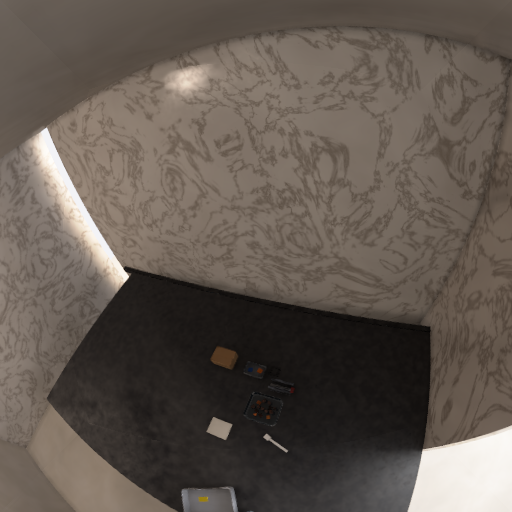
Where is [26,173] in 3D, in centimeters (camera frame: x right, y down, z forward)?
(-225.6, -81.1, 157.9)

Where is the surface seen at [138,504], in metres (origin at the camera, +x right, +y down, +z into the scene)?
(-1.016, 2.148, 1.168)

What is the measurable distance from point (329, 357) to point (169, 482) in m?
1.184

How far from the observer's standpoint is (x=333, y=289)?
1.593 meters

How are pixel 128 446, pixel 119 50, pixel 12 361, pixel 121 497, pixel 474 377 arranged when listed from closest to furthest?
1. pixel 119 50
2. pixel 474 377
3. pixel 128 446
4. pixel 121 497
5. pixel 12 361

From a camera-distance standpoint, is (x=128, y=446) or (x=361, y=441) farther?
(x=128, y=446)

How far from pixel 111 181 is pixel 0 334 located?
6.528 feet

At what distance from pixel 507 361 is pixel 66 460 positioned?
348.6 centimetres

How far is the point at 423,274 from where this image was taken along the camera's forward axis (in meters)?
1.218

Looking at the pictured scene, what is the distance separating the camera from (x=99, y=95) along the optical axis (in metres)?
1.093

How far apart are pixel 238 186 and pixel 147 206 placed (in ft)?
2.652

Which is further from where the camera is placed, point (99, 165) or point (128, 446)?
point (99, 165)

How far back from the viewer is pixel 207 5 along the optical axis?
11.08 inches

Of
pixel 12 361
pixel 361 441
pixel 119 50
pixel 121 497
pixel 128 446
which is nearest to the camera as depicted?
pixel 119 50

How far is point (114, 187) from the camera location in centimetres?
166.2

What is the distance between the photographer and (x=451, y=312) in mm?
1023

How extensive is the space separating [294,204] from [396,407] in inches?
49.11

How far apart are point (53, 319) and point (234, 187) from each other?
2554 millimetres

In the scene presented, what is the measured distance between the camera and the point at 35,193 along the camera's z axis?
68.08 inches

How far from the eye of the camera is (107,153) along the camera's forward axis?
1.429 meters

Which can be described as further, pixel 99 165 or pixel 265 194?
pixel 99 165

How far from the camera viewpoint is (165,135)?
1193 millimetres

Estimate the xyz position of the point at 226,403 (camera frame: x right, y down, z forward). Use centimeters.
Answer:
(-16.6, 83.1, 121.4)
